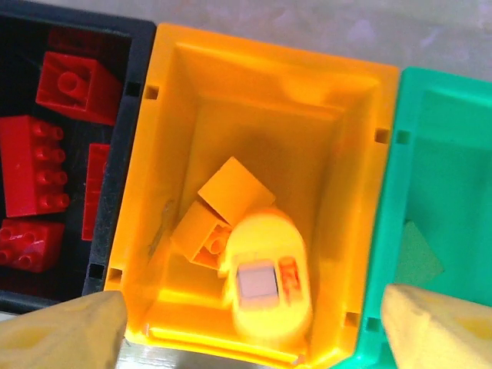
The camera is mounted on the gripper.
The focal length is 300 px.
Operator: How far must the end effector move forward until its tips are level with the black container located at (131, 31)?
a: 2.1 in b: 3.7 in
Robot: b
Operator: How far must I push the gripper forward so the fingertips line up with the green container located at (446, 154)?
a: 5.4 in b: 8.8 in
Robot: a
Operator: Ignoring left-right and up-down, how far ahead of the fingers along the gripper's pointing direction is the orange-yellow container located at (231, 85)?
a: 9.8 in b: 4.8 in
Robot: b
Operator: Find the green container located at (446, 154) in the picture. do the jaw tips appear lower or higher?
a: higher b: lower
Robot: b
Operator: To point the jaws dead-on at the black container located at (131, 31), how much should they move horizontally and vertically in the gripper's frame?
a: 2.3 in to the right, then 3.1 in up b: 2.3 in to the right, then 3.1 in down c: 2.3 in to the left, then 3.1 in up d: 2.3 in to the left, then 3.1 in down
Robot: c
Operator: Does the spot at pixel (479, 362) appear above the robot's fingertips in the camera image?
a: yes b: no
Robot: b
